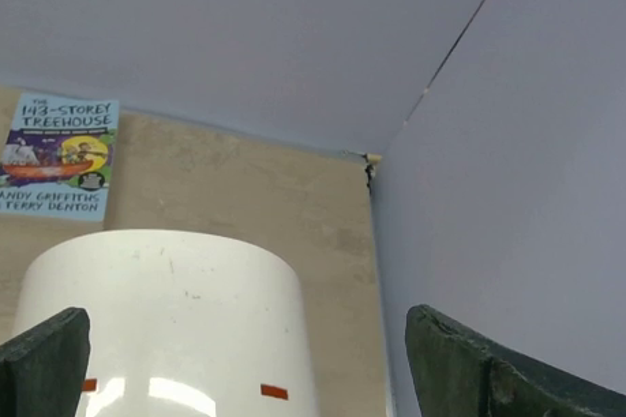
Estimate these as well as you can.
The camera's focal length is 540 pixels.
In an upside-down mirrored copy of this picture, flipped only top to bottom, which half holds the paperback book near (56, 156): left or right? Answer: left
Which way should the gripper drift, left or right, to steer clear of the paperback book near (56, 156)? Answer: right
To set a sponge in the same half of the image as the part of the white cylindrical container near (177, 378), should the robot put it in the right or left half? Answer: left
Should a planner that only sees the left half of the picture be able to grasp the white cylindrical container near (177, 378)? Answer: yes
